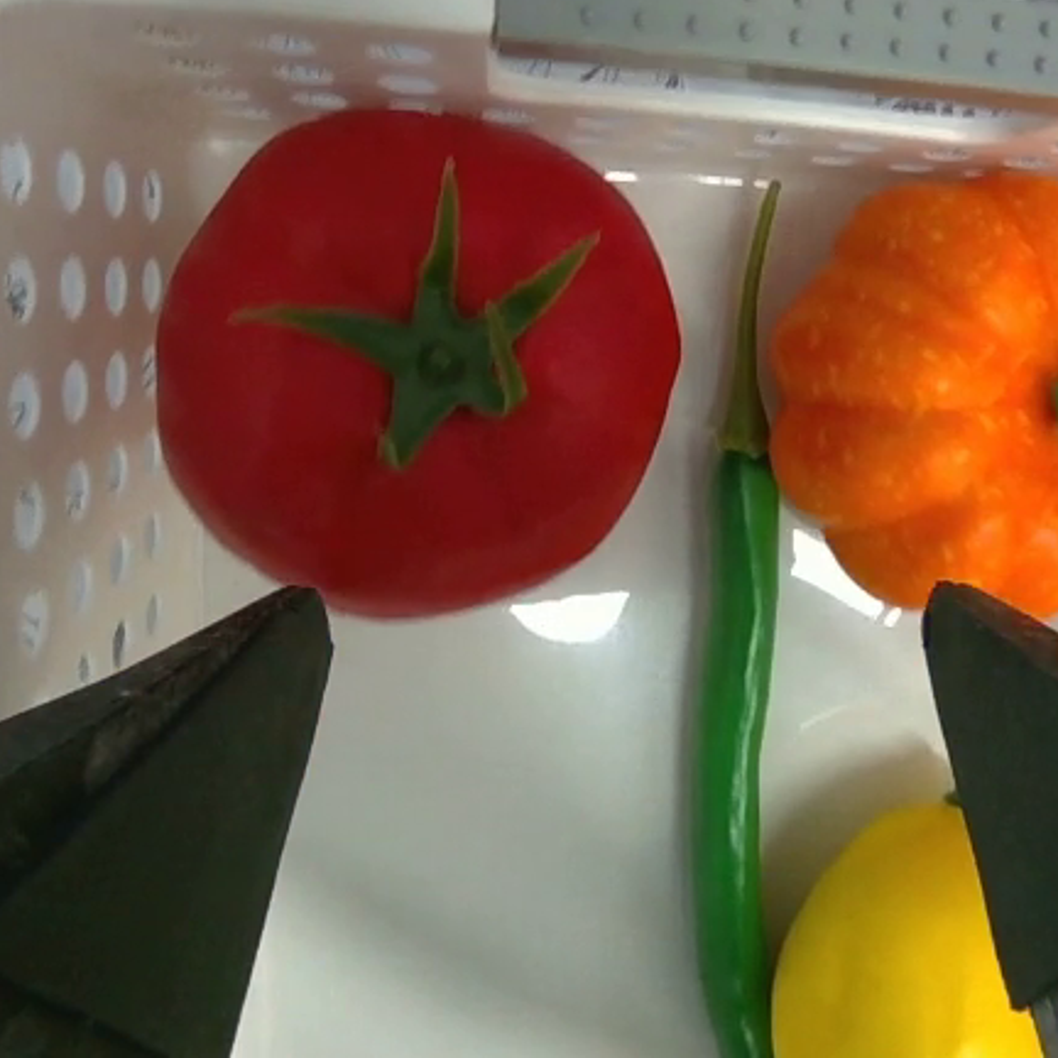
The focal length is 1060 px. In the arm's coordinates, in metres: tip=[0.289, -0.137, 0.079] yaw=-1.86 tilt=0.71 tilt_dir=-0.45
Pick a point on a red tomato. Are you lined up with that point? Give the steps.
Red tomato: pixel (304, 336)
Where the gripper would land if it went straight down: (579, 509)
Error right in the picture ≈ -0.043 m
Error up in the picture ≈ 0.039 m
Picture right, in the arm's axes = (cos(yaw), sin(yaw)) = (cos(-1.86), sin(-1.86)) = (-0.285, -0.958)
Picture up, in the arm's axes = (-sin(yaw), cos(yaw)) = (0.958, -0.285)
Move = error right × picture right + error up × picture up = -0.043 × (-0.285, -0.958) + 0.039 × (0.958, -0.285) = (0.050, 0.030) m
New position = tip + move = (0.289, -0.137) + (0.050, 0.030) = (0.339, -0.107) m
Distance to move = √(0.050² + 0.030²) = 0.058 m
Lined up (within 0.02 m)? 0.058 ≥ 0.02, so no
